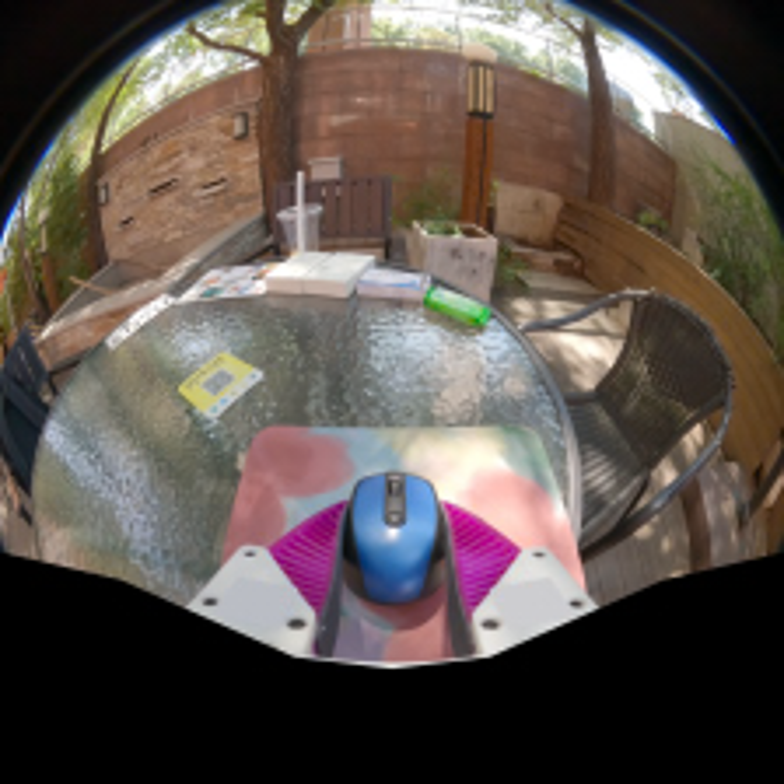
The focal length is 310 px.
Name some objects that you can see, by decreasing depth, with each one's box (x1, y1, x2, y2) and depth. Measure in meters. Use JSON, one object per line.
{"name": "planter box", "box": [494, 182, 564, 248], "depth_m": 2.704}
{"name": "planter box", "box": [406, 220, 497, 301], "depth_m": 1.576}
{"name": "wooden bench", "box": [273, 175, 392, 259], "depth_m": 1.026}
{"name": "clear plastic cup", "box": [276, 203, 322, 256], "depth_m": 0.491}
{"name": "white book", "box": [266, 252, 326, 294], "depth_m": 0.440}
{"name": "white book", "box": [301, 252, 374, 298], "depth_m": 0.439}
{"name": "white book", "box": [357, 270, 430, 301], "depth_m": 0.434}
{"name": "yellow card", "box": [178, 354, 262, 416], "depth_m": 0.306}
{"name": "colorful mouse pad", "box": [220, 427, 584, 662], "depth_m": 0.226}

